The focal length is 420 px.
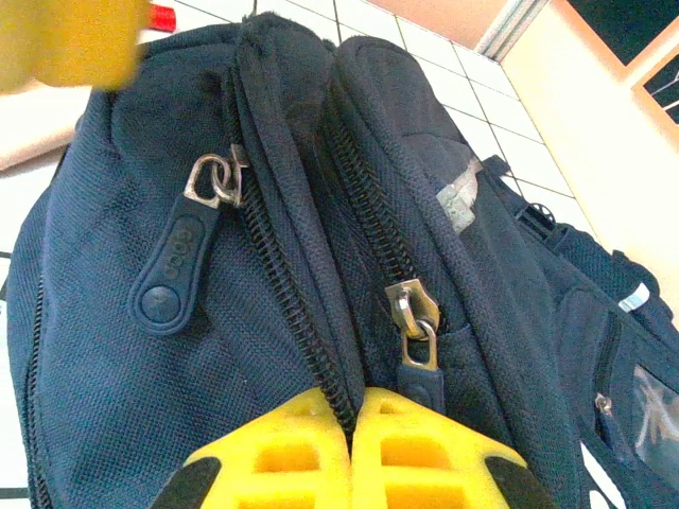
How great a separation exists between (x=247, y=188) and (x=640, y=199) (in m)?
0.518

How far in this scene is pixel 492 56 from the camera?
0.731 meters

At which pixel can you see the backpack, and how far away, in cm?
(265,265), 9.4 cm

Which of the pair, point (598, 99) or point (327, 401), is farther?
point (598, 99)

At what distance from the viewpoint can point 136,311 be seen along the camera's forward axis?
0.099 meters

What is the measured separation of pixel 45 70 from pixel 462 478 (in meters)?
0.095

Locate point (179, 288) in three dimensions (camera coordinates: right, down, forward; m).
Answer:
(-0.038, 0.007, 0.101)

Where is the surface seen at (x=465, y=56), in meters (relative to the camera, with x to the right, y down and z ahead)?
(0.190, -0.306, 0.629)

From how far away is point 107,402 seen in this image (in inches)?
3.97

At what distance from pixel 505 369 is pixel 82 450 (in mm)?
102

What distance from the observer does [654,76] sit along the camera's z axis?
48.3cm

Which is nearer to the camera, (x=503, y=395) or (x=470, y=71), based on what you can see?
(x=503, y=395)

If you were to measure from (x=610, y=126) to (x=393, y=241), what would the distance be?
1.827 ft

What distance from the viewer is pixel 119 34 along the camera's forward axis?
0.074m

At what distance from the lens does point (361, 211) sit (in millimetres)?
99

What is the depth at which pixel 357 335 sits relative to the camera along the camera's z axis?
101 mm

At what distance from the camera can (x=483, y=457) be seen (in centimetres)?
6.2

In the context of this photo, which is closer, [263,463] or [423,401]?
[263,463]
